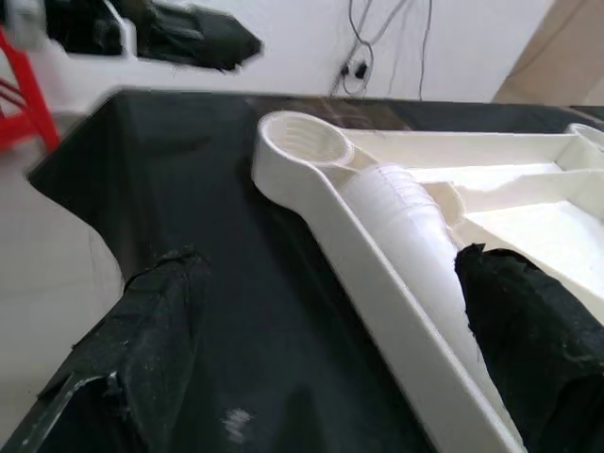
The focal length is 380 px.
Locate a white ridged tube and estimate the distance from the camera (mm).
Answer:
(401,202), 211 mm

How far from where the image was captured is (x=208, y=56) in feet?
0.84

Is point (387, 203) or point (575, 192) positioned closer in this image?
point (387, 203)

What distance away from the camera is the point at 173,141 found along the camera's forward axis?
0.952ft

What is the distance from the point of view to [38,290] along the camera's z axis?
0.82 meters

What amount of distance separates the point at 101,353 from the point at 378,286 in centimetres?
13.7

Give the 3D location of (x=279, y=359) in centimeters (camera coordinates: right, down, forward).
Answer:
(-1.0, 6.2, 17.7)

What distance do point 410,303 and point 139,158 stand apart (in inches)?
8.44

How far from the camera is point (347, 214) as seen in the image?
19.5cm

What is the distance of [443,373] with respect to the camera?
147 millimetres

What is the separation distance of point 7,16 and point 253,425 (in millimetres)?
228

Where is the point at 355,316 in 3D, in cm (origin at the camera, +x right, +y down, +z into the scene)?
(2.8, 4.8, 19.8)

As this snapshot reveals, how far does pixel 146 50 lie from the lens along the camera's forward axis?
0.24 meters

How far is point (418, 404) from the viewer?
6.37 inches

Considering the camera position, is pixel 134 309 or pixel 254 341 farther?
pixel 254 341

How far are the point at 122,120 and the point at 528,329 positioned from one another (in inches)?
12.05

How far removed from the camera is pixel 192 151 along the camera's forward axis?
0.28 meters
